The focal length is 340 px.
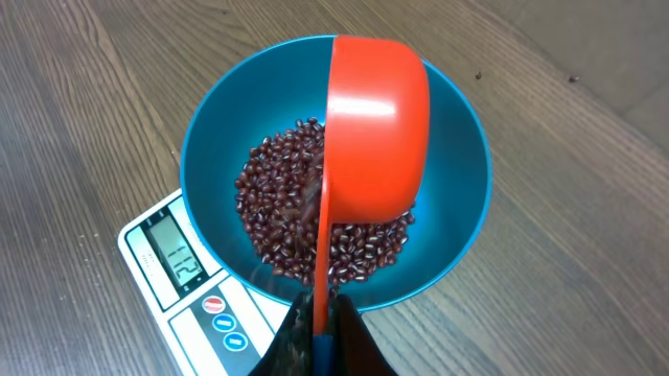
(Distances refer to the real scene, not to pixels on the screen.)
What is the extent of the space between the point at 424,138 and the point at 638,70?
0.33 m

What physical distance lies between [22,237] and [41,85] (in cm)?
15.3

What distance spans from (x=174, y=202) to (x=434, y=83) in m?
0.20

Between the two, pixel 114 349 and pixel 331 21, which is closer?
pixel 114 349

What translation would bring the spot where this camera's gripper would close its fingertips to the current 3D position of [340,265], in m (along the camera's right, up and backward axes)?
(0.005, -0.014, -0.115)

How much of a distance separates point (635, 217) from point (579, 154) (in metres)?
0.07

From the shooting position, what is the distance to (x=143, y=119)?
12.16 inches

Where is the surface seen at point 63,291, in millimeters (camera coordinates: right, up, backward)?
(-198, -78, -247)

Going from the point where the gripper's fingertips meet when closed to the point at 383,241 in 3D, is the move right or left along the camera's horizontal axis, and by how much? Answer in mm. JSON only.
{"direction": "right", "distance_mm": 33}

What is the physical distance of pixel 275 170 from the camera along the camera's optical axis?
232 mm

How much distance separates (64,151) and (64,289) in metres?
0.12

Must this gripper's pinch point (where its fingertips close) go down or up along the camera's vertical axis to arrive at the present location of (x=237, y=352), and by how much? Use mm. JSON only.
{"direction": "down", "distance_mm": 72}

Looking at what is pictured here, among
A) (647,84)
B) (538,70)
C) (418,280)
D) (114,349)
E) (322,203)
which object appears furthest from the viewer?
(538,70)

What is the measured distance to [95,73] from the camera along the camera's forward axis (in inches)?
12.92

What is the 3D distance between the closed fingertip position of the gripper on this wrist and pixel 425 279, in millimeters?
82

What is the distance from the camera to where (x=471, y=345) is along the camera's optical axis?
241mm

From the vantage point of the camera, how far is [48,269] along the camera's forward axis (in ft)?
0.83

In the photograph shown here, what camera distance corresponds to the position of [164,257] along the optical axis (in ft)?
0.80

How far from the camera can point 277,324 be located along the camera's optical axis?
222mm

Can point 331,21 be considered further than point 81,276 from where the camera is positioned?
Yes

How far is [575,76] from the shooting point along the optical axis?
1.134ft

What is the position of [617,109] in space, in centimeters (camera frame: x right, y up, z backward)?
(27.8, 7.5, -32.8)

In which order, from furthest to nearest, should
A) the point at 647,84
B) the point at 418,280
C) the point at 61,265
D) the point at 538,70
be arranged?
the point at 538,70 > the point at 647,84 > the point at 61,265 > the point at 418,280

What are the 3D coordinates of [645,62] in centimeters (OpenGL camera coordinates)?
(27.2, 10.8, -29.3)

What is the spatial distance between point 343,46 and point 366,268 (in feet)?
0.49

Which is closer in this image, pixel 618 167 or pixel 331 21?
pixel 618 167

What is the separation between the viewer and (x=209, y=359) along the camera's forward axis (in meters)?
0.22
